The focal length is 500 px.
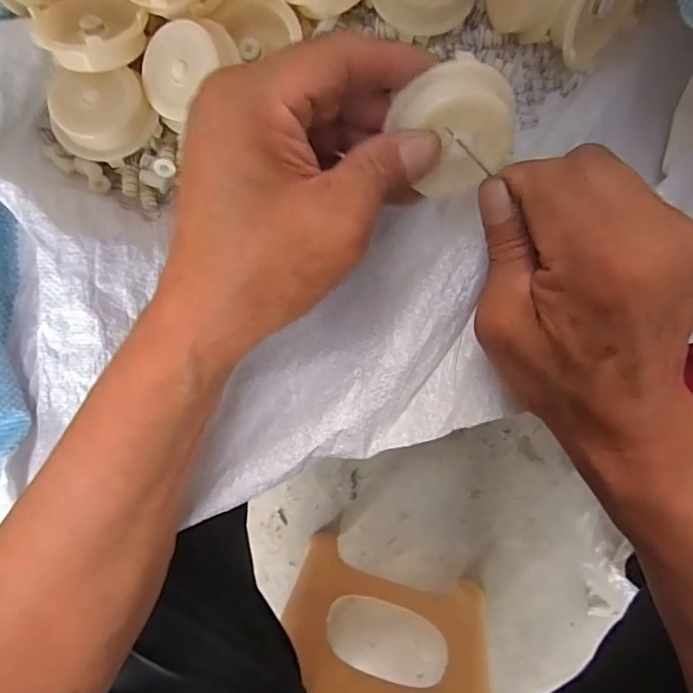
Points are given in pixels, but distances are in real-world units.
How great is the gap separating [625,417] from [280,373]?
169mm

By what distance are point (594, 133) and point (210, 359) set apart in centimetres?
22.4

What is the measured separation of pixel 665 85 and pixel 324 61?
0.613 feet

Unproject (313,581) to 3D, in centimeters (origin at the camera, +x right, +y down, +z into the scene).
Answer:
(-5.5, 38.6, 82.7)

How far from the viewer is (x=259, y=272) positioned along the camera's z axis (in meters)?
0.180

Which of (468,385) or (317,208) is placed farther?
(468,385)

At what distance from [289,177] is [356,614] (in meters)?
0.983

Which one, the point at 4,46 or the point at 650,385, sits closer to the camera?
the point at 650,385

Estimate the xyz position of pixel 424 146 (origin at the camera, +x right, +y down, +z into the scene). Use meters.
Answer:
(0.032, -0.081, 0.205)

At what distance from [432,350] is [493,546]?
81.8cm

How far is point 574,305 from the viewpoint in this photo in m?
0.184

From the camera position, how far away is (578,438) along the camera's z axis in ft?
0.726

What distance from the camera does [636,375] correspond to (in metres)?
0.199

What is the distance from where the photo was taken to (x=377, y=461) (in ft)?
3.231

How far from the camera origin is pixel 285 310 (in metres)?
0.192

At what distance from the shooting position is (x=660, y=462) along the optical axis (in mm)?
210

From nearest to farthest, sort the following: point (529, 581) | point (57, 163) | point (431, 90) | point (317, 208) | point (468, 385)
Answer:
point (317, 208)
point (431, 90)
point (468, 385)
point (57, 163)
point (529, 581)

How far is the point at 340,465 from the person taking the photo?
994mm

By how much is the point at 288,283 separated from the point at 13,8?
0.229 meters

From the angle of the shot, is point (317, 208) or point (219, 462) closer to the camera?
point (317, 208)

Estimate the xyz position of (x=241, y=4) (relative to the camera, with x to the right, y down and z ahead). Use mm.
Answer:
(-57, -185, 273)

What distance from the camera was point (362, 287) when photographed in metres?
0.279

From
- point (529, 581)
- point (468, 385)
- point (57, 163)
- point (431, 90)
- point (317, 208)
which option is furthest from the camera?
point (529, 581)
